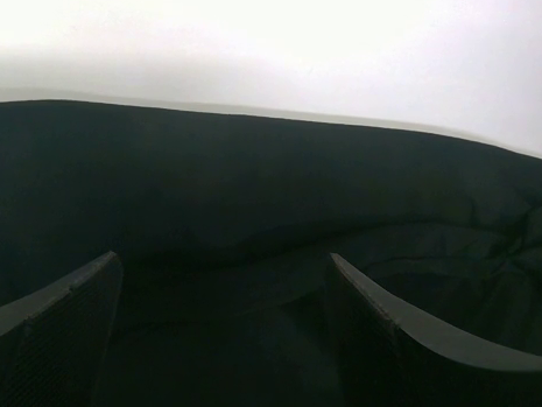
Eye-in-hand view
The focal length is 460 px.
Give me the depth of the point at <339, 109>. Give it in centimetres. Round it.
30 cm or so.
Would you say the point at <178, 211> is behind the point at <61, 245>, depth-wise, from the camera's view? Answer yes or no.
yes
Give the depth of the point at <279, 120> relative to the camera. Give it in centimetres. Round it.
It's 27 cm away.
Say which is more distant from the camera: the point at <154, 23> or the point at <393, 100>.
The point at <393, 100> lies farther out.
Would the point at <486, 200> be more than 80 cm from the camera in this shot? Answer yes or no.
no
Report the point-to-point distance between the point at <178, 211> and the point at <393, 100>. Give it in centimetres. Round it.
~18 cm
